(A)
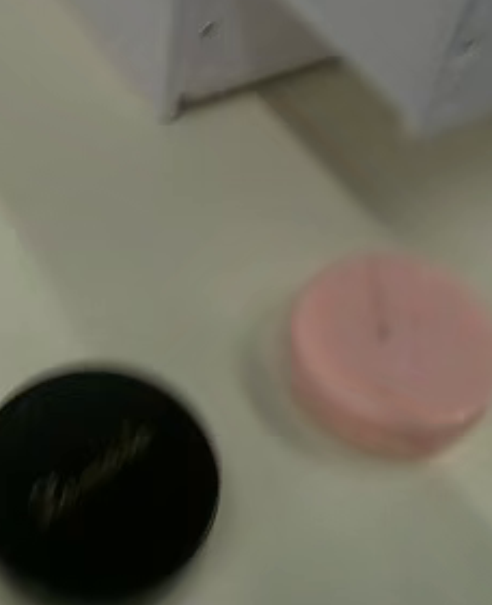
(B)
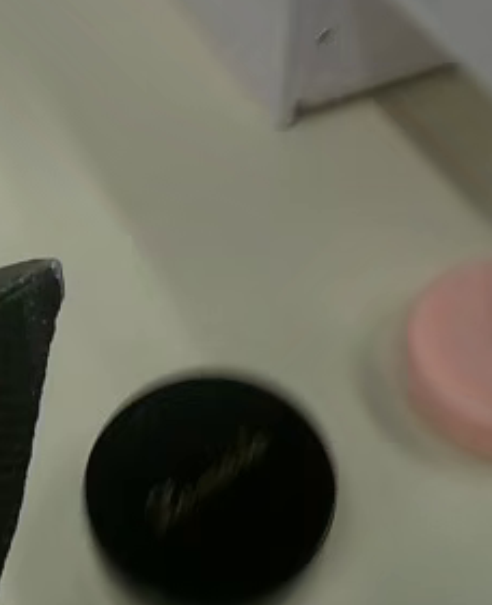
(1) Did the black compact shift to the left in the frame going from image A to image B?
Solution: no
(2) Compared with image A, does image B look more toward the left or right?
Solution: left
